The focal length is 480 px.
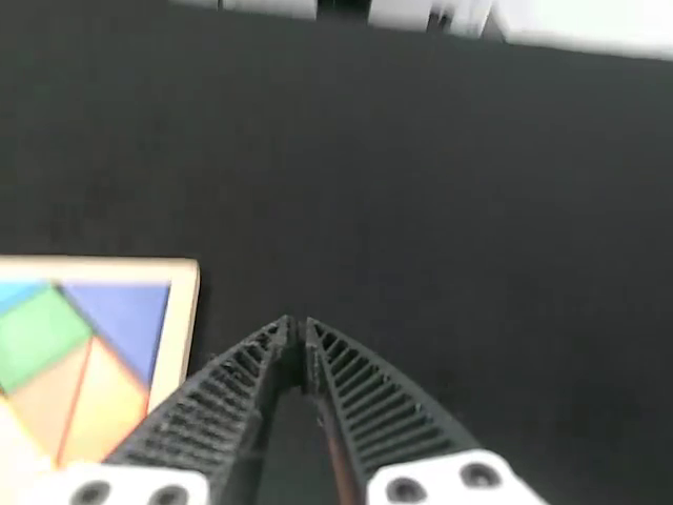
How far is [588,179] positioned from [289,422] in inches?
8.39

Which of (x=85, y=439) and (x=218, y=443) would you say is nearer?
(x=218, y=443)

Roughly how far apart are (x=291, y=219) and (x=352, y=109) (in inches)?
3.69

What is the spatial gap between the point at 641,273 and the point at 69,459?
0.861 ft

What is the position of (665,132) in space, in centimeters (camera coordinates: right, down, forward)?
(21.2, -7.2, 30.3)

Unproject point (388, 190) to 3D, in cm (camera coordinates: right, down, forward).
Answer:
(3.1, -2.9, 25.6)

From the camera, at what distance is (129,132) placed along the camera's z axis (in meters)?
0.266

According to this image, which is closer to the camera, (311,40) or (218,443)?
(218,443)

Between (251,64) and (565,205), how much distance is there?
0.681ft

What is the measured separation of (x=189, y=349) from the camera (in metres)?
0.196

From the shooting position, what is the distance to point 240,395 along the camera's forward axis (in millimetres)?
97

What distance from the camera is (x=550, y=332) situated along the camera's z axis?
0.214 m

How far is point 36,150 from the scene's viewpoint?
0.255m

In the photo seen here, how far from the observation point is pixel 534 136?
0.292 m

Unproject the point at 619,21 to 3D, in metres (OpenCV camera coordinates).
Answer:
(0.614, -0.475, 1.011)

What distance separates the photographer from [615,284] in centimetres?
23.2

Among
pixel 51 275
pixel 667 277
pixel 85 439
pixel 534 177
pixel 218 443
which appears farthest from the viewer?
pixel 534 177

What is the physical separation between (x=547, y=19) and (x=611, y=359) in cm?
125.2

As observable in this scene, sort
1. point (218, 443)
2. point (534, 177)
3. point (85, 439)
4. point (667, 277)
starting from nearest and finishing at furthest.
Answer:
1. point (218, 443)
2. point (85, 439)
3. point (667, 277)
4. point (534, 177)

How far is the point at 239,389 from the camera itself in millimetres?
98

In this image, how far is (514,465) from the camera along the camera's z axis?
0.181m

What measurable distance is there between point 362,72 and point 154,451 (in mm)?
282

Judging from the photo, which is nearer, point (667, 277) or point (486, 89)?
point (667, 277)
